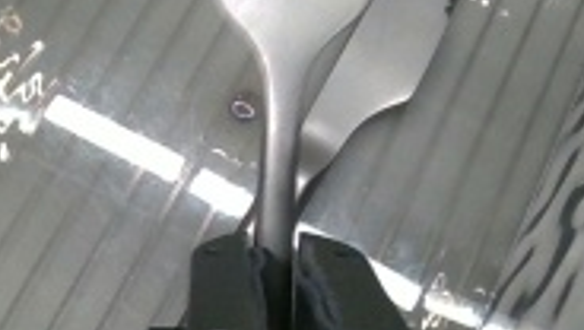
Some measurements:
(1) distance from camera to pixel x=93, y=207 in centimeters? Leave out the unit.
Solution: 16.5
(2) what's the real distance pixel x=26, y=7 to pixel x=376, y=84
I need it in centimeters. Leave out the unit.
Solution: 9.3
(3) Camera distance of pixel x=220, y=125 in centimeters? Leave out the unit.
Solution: 17.6
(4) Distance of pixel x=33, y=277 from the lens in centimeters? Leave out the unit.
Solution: 15.7
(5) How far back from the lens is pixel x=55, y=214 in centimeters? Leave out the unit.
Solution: 16.3
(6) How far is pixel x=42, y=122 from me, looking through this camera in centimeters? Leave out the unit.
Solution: 17.0
